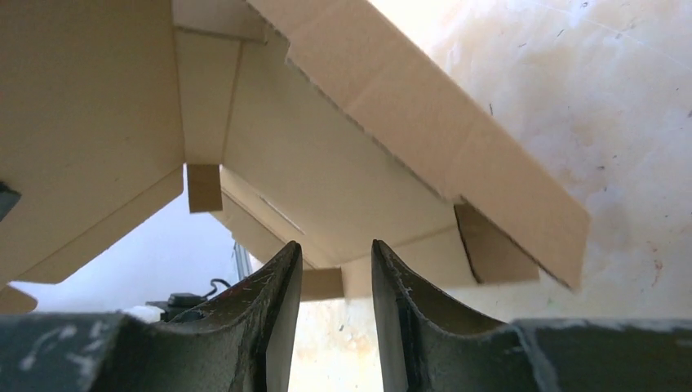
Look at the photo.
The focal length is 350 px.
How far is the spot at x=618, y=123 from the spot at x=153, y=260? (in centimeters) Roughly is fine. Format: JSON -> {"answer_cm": 88}
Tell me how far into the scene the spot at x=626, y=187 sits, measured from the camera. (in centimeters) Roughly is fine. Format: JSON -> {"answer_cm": 12}
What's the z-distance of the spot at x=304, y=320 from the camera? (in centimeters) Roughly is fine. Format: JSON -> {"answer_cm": 37}
